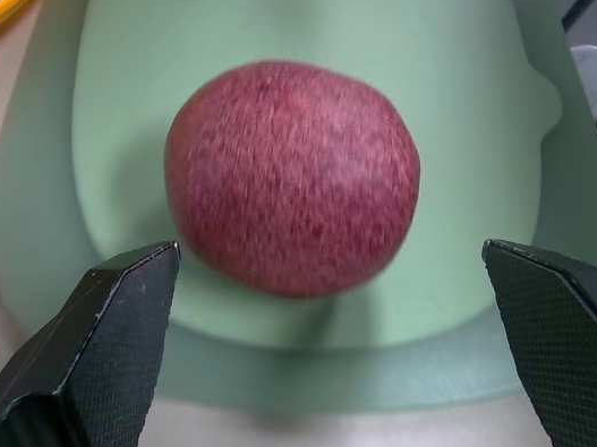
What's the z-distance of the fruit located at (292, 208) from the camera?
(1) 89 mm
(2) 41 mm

1

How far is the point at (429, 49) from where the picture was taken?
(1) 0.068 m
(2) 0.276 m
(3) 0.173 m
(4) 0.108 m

3

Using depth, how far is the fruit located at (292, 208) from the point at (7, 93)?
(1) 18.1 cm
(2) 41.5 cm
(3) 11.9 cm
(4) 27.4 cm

3

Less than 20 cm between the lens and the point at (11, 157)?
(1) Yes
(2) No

1

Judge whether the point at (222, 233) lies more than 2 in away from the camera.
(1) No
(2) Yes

2

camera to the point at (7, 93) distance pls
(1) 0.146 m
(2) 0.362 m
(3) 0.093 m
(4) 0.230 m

1

